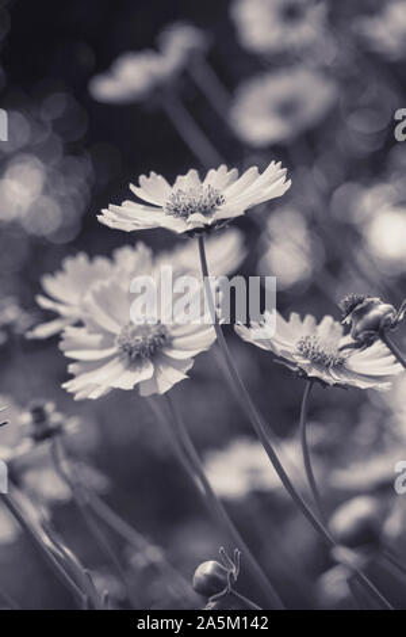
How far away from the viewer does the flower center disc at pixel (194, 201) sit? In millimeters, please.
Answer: 285 millimeters
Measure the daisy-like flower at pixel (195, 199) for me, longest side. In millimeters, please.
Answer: 49 millimeters
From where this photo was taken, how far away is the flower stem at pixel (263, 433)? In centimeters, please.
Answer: 25.5 centimeters
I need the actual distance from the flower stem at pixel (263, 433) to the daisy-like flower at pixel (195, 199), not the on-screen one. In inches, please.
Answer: 2.5 inches
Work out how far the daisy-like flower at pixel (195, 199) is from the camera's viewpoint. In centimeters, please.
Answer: 28.5 centimeters
